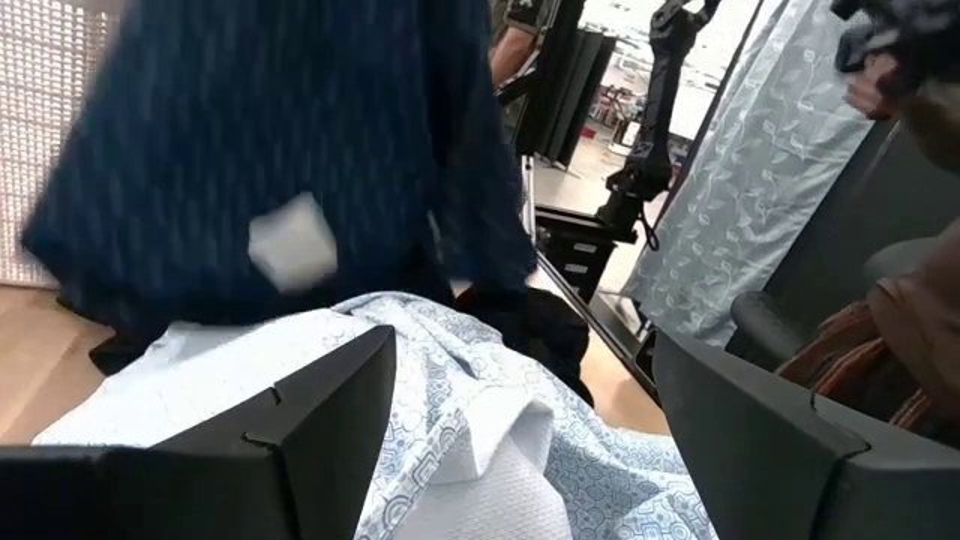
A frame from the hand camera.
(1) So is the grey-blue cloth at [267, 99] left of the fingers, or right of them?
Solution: Left.
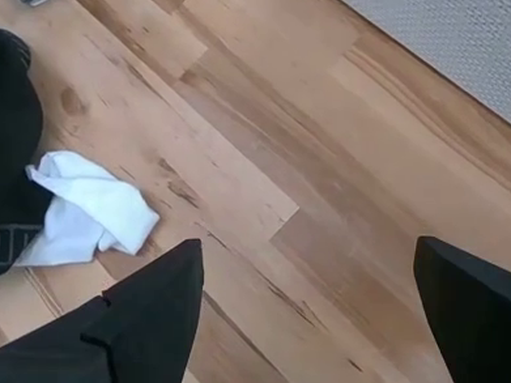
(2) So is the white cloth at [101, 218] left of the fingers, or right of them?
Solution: Left.
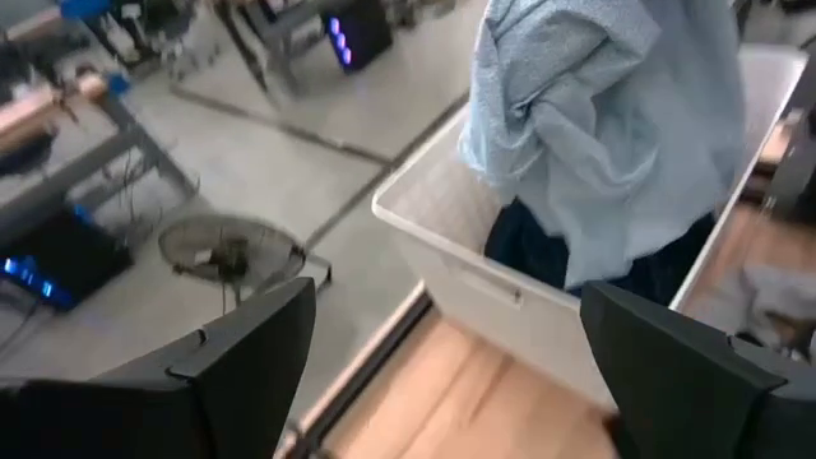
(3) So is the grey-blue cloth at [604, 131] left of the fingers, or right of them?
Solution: Right.
